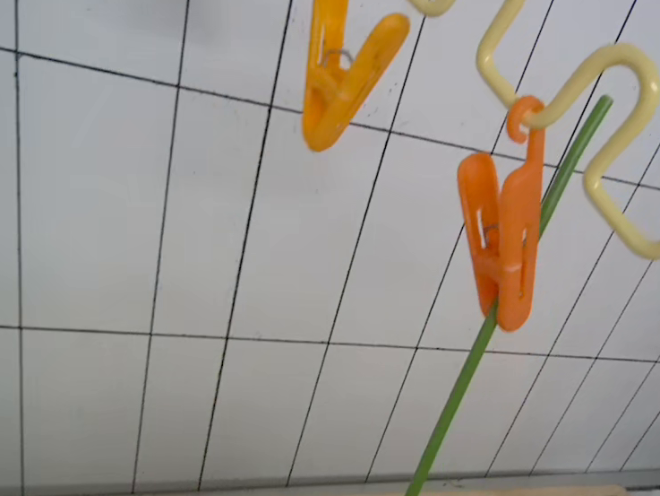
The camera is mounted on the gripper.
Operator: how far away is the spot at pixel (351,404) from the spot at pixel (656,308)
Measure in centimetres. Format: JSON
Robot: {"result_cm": 28.9}
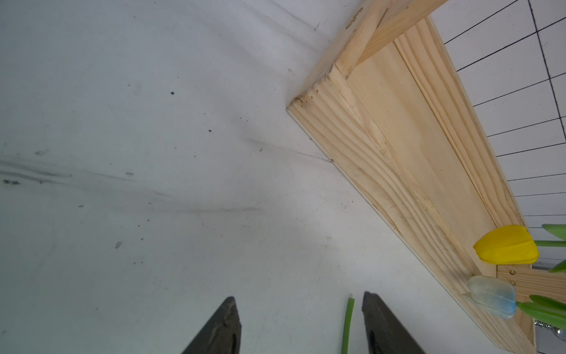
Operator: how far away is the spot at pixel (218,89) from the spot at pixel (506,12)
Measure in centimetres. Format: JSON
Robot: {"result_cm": 39.3}
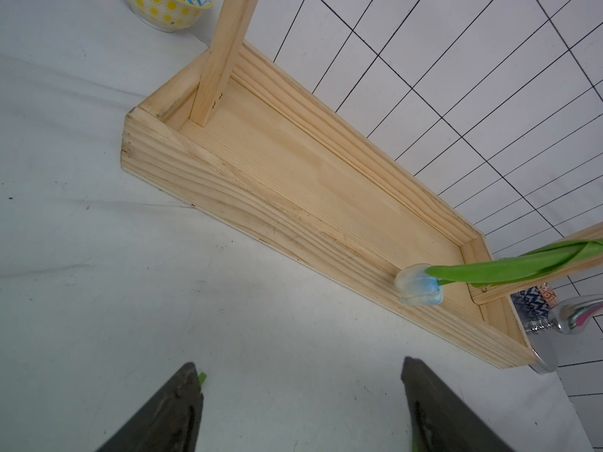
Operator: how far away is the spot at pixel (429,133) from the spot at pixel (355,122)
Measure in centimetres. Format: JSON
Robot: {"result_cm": 13.4}
